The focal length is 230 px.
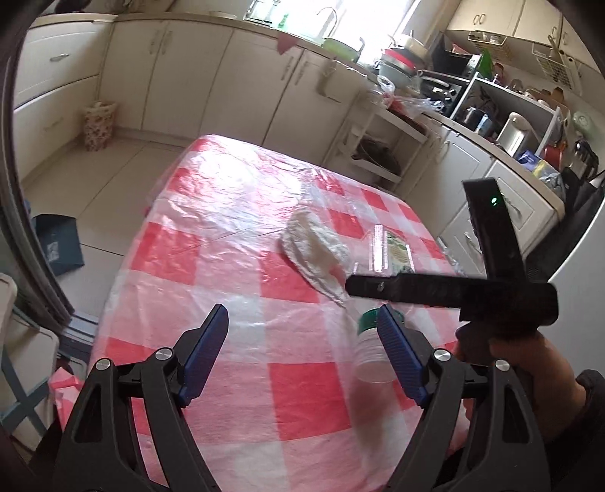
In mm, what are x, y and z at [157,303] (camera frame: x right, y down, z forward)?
(-100, 40, 136)

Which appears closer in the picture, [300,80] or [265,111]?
[300,80]

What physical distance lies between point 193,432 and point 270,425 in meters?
0.05

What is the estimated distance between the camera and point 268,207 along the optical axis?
280mm

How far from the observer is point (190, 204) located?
0.22 meters

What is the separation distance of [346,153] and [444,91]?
87.2 cm

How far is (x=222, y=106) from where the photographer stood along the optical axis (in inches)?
39.69

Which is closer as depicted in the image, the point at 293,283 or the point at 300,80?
the point at 293,283

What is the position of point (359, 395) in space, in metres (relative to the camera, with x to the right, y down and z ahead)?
(0.045, 0.116, 0.149)

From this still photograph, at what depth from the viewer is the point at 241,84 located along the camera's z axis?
3.090ft

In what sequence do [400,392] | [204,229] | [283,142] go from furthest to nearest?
[283,142] > [204,229] > [400,392]

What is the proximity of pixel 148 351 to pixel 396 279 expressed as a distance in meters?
0.16

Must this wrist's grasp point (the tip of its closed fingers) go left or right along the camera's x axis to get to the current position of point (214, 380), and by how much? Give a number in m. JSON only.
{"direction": "left", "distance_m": 0.053}

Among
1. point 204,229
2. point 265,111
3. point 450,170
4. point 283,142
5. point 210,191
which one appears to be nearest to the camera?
point 204,229

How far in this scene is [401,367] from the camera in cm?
8.2

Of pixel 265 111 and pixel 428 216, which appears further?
pixel 265 111

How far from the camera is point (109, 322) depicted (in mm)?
107

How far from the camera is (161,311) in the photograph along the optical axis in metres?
0.13

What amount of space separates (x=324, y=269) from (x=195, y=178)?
189mm

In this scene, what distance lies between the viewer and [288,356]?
0.15 metres

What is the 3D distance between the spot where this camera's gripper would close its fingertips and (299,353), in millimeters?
53

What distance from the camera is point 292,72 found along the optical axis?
0.93 meters

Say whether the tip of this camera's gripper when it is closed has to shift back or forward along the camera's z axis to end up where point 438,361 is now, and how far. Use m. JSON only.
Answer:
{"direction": "back", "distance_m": 0.063}

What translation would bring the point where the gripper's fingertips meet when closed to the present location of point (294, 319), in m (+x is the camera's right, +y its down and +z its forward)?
(-0.005, 0.025, 0.051)

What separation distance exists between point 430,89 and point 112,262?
1.95 m

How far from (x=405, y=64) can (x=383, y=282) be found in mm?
1637

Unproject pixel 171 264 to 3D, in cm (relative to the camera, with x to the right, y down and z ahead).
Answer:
(-10.3, 1.5, 16.4)
